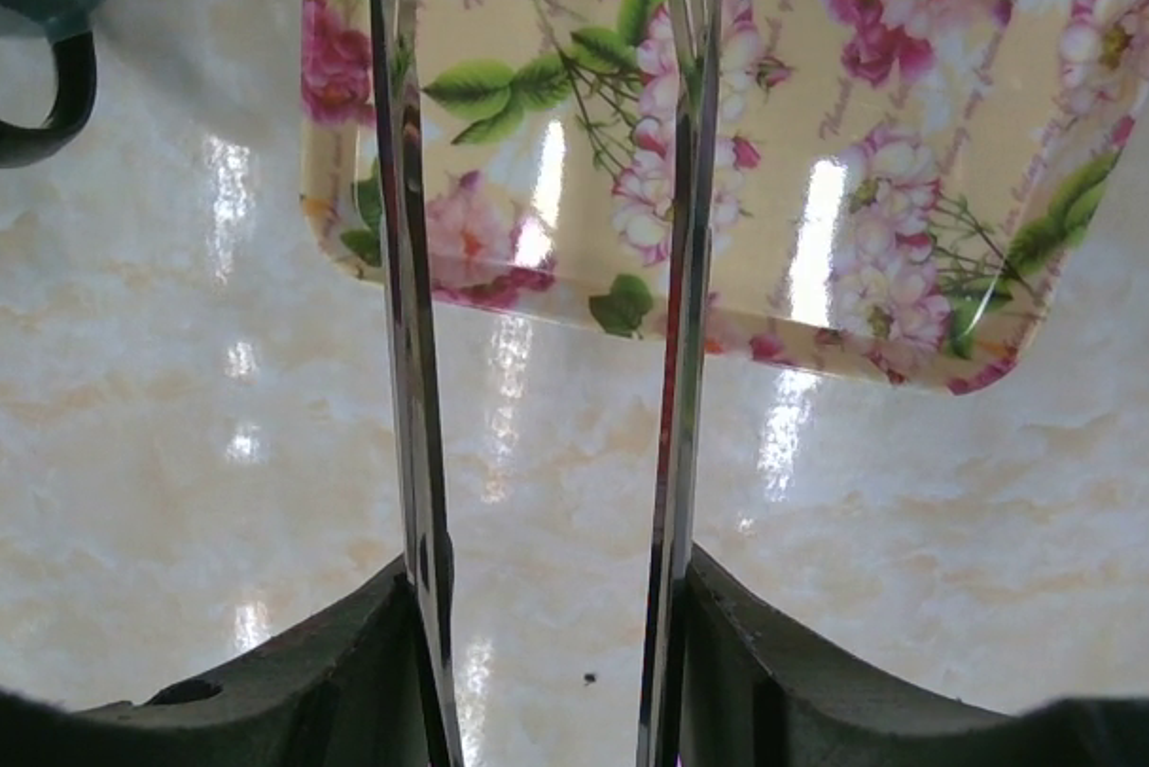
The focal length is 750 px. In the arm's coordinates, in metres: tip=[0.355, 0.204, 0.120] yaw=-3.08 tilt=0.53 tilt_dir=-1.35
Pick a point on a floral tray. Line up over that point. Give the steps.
Floral tray: at (922, 139)
Spot straight below the gripper: (590, 401)
Error right in the picture ≈ 0.091 m
Error up in the picture ≈ 0.081 m
Picture right, in the arm's axes = (cos(yaw), sin(yaw)) = (cos(-3.08), sin(-3.08)) = (-0.998, -0.062)
Picture up, in the arm's axes = (-sin(yaw), cos(yaw)) = (0.062, -0.998)
Move = error right · picture right + error up · picture up = 0.091 · (-0.998, -0.062) + 0.081 · (0.062, -0.998) = (-0.086, -0.086) m
Goal = tip + move = (0.355, 0.204) + (-0.086, -0.086) = (0.269, 0.118) m
Length of the move = √((-0.086)² + (-0.086)²) = 0.122 m
Already lined up (within 0.02 m)? 0.122 ≥ 0.02, so no
